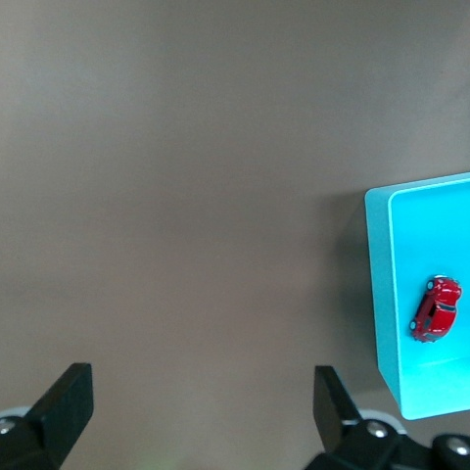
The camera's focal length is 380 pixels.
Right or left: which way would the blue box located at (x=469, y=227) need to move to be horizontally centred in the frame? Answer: left
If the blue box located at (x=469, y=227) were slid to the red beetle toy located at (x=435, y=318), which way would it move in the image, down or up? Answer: down
